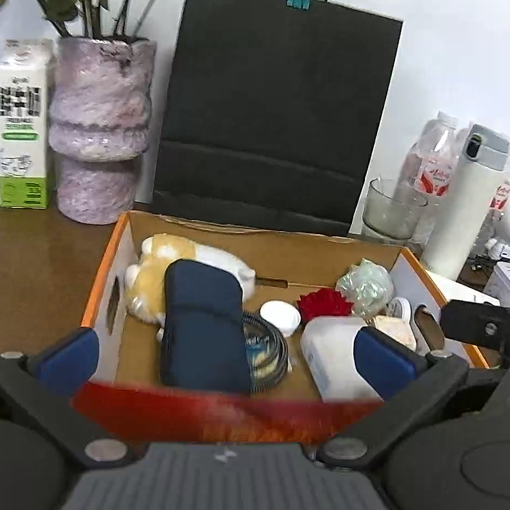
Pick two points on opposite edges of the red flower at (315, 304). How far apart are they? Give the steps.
Physical span ≈ 5.4 cm
Opposite edges: (297, 307), (347, 300)
Apparent span = √((347 − 297)² + (307 − 300)²) = 50 px
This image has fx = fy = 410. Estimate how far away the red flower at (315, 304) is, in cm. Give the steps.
Depth = focal length × physical span / apparent span = 410 × 5.4 / 50 = 44.3 cm
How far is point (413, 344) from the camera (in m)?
0.36
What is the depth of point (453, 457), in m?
0.05
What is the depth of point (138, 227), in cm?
42.8
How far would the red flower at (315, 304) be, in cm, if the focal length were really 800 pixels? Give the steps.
Depth = focal length × physical span / apparent span = 800 × 5.4 / 50 = 86.4 cm
